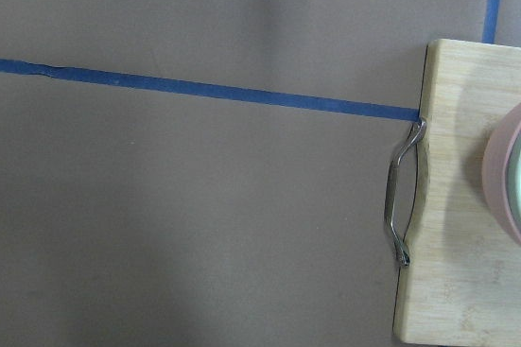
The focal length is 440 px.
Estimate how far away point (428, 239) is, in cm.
34.0
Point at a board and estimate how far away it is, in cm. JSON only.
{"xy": [459, 293], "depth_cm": 34.4}
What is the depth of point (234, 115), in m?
0.339
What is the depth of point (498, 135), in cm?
30.1
